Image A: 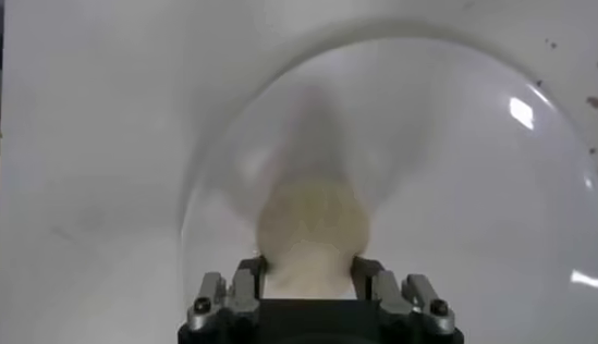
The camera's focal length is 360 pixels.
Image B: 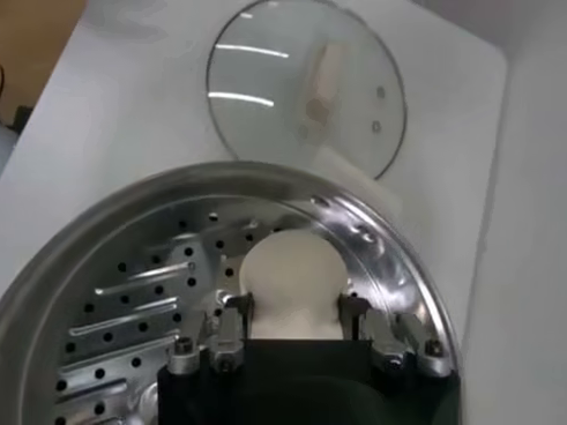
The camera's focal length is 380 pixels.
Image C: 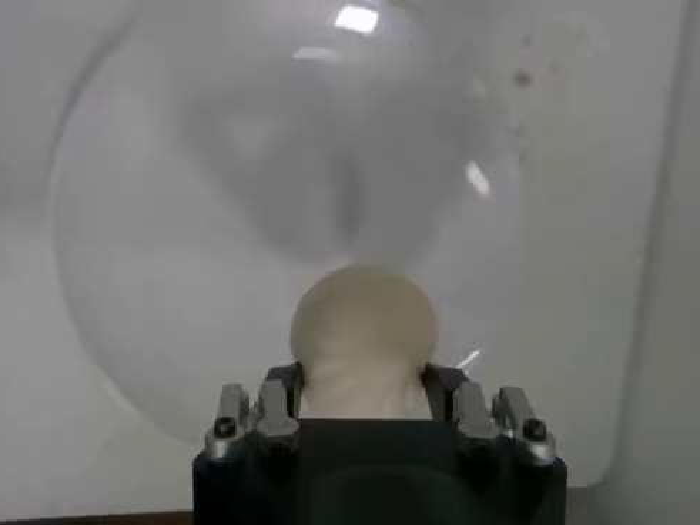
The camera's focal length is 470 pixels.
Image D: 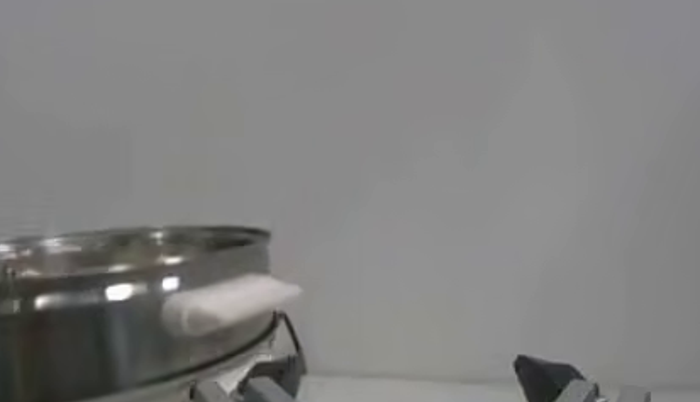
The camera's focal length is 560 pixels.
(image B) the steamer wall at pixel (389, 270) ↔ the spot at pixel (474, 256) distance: 33.3 cm
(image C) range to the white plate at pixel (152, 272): 30.6 cm
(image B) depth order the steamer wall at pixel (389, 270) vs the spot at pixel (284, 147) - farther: the spot at pixel (284, 147)
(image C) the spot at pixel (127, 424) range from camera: 31.4 cm
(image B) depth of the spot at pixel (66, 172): 42.1 cm
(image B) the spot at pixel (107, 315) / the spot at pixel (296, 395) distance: 18.7 cm
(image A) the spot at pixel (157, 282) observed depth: 25.8 cm
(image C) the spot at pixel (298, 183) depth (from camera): 32.8 cm
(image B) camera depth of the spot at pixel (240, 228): 29.3 cm
